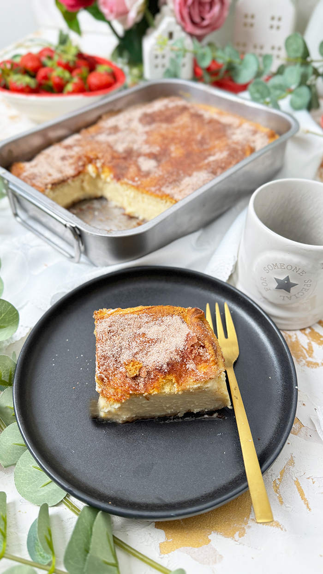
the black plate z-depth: 40.3 cm.
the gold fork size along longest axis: 15.8 cm.
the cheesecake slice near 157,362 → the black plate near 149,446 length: 6.0 cm.
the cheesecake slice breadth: 9.6 cm.
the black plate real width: 20.9 cm.
